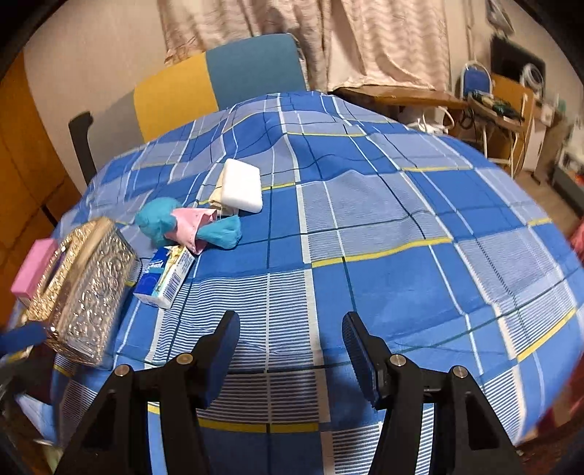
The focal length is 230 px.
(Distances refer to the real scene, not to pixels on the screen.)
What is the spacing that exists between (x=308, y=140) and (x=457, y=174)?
286 millimetres

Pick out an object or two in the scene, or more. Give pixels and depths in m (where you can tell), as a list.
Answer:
- checked counter [402, 278]: 0.195 m
- glittery tissue box [86, 285]
- white sponge [243, 185]: 0.301 m

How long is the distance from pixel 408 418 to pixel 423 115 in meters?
1.031

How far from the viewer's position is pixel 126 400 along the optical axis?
4.8 centimetres

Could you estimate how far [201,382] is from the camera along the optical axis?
2.61 inches

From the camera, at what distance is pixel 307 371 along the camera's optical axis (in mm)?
157

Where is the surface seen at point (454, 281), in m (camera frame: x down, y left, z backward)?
(0.026, -0.162, -0.178)

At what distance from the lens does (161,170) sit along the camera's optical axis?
1.813 ft

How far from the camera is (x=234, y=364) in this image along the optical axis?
171 mm

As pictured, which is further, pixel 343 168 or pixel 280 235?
pixel 343 168

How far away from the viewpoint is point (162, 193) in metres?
0.421

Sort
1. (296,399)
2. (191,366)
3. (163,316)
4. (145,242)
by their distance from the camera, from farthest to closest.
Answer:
(145,242) → (163,316) → (296,399) → (191,366)

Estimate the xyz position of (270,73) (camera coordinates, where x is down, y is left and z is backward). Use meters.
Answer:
(-0.748, 0.084, -0.697)

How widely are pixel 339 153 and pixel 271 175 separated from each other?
0.419ft

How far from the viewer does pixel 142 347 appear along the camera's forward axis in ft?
0.620

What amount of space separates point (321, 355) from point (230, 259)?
0.500ft

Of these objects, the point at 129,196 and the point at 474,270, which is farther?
the point at 129,196

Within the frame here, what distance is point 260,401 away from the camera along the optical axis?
0.146 m
